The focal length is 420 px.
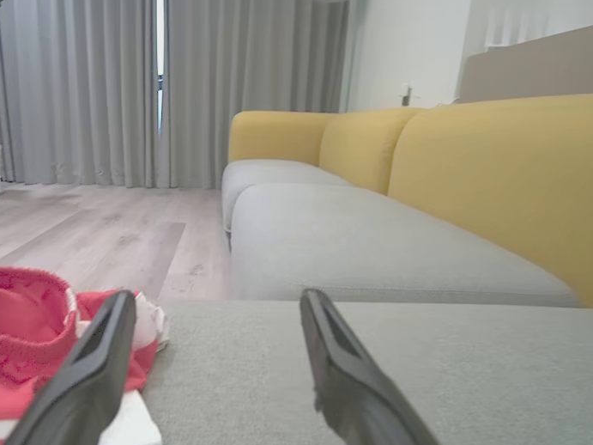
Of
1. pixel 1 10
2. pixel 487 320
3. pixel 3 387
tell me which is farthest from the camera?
pixel 1 10

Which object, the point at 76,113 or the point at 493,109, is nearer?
the point at 493,109

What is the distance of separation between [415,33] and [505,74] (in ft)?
2.849

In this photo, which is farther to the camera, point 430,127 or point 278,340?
point 430,127

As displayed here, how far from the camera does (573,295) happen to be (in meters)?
0.823

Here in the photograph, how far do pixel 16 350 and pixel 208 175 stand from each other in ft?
12.042

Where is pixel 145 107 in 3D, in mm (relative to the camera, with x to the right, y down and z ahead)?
(-1303, -1002, 3585)

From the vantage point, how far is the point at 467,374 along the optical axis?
1.206ft

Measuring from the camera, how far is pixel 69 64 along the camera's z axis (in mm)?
3394

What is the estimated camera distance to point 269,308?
1.557 feet

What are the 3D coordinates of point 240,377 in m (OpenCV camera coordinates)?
(-0.044, 0.124, 0.325)

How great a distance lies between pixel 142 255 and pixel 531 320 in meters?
1.600

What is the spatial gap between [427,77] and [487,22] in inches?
14.32

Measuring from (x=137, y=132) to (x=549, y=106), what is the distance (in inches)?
127.88

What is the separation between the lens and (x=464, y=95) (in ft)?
6.438

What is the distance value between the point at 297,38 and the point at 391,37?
1.167m

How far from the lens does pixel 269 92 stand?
3.760 meters

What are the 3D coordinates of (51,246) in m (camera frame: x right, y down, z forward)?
(-1.144, 0.100, 1.802)

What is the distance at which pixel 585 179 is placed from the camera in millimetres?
887

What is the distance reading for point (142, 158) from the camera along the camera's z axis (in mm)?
3663

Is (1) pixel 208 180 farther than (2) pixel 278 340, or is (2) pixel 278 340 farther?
(1) pixel 208 180

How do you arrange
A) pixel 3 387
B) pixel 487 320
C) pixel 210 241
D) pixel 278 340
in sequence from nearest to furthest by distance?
pixel 3 387, pixel 278 340, pixel 487 320, pixel 210 241

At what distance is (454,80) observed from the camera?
2.022m
